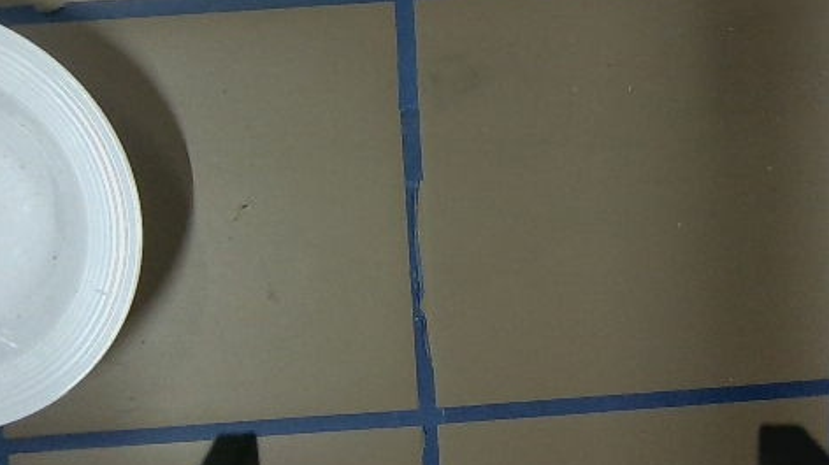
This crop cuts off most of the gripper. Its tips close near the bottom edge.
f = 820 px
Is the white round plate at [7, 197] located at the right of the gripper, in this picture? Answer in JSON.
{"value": false}
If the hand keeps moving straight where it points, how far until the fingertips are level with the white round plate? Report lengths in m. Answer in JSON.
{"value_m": 0.276}
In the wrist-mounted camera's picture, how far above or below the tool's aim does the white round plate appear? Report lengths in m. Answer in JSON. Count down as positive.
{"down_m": -0.003}
